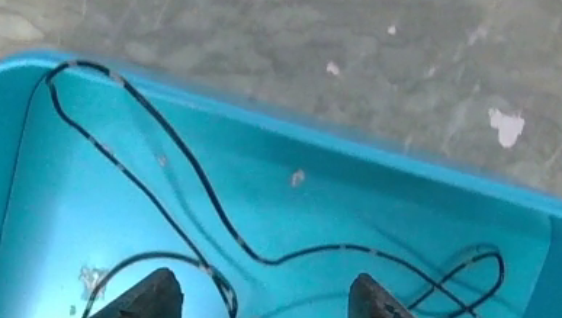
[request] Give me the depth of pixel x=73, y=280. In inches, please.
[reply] 8.4 inches, roughly.
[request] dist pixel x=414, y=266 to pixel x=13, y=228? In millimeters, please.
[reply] Best guess: 137 millimeters.
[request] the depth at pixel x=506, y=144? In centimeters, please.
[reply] The camera is 21.6 centimeters from pixel x=506, y=144.
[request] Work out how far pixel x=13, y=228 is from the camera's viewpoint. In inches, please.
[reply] Pixel x=13, y=228 sits about 8.2 inches away.
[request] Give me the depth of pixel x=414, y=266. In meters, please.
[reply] Pixel x=414, y=266 sits about 0.217 meters away.
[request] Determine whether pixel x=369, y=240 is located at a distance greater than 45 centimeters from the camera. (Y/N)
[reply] N
